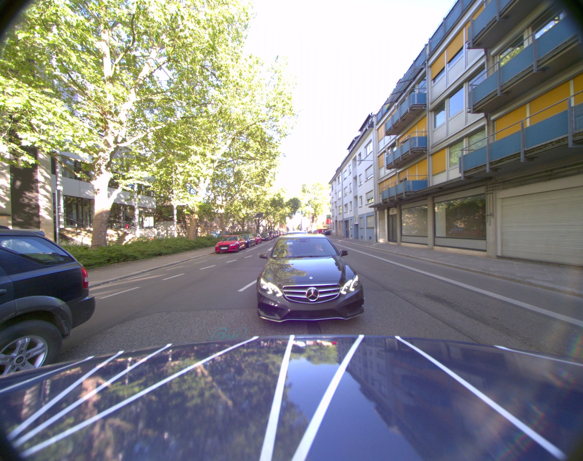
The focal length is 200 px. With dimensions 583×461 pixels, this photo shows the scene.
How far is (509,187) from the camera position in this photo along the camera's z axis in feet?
27.2

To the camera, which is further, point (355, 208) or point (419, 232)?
point (355, 208)

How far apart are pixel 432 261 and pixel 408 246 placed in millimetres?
6230

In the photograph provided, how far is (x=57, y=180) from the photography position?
18.6 m

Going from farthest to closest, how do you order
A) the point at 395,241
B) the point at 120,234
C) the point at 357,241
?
the point at 357,241 > the point at 120,234 > the point at 395,241

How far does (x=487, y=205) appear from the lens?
9.01m

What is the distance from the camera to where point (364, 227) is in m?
25.8

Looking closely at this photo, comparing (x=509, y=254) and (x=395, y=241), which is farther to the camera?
(x=395, y=241)

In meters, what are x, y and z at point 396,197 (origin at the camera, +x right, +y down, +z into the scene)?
(7.29, -2.51, 14.38)

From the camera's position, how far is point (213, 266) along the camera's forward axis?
1075cm

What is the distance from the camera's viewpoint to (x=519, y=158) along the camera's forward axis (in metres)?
6.64

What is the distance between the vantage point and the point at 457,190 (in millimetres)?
10673

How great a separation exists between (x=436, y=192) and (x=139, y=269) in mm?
16387

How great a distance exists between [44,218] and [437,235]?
25651 millimetres

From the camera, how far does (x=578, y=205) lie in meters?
6.31

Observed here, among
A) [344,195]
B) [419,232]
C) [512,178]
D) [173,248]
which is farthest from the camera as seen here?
[344,195]

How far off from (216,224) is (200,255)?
5075 centimetres

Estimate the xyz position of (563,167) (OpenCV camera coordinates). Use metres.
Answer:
(8.70, -2.10, 6.58)

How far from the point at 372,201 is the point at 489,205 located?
47.3 ft

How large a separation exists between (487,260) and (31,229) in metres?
25.7

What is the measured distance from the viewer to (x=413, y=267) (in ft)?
29.4

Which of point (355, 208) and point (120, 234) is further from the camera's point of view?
point (355, 208)

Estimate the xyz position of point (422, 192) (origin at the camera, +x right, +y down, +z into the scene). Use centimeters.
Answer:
(784, -245, 1240)
